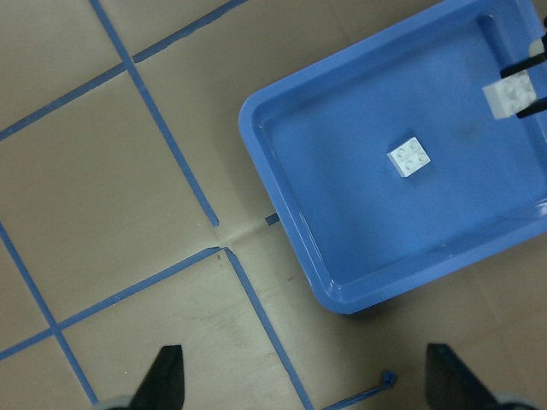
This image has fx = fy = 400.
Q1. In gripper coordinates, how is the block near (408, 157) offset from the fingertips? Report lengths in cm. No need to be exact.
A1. 13 cm right, 8 cm up, 29 cm forward

